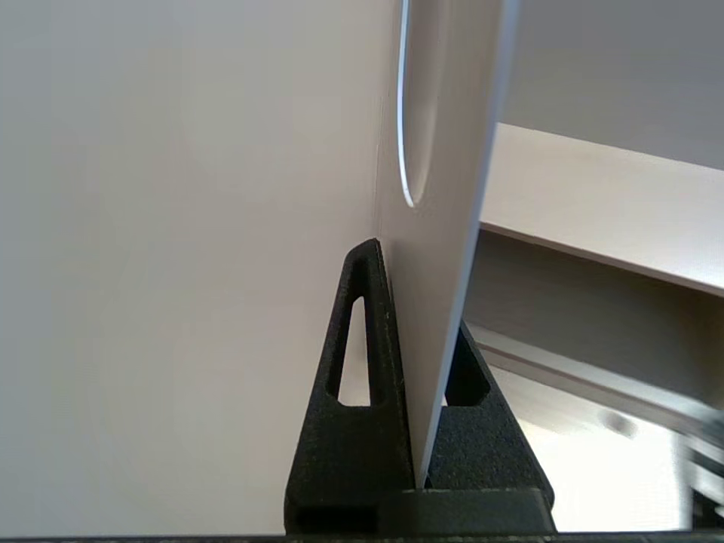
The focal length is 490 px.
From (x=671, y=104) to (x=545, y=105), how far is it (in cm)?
28.9

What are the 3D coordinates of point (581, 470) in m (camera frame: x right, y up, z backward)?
(0.433, -0.395, -0.973)

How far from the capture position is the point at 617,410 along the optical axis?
1.05 meters

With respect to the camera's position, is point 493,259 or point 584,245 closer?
point 584,245

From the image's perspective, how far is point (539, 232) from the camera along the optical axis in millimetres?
915

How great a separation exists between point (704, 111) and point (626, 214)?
329 mm

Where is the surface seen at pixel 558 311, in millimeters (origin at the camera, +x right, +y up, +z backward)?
(464, -95, -1177)

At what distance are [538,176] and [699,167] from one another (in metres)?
0.50

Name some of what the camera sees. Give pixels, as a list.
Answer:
- sign (439, 151)

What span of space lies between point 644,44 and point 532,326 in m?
0.63

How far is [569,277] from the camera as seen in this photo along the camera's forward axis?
48.65 inches

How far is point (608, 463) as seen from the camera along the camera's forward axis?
0.99 meters

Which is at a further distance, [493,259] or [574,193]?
[493,259]

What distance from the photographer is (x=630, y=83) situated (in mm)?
1084

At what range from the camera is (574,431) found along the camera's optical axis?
3.351 feet

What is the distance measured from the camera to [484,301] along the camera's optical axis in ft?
3.82

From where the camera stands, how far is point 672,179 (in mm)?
1176

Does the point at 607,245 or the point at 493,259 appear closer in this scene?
the point at 607,245
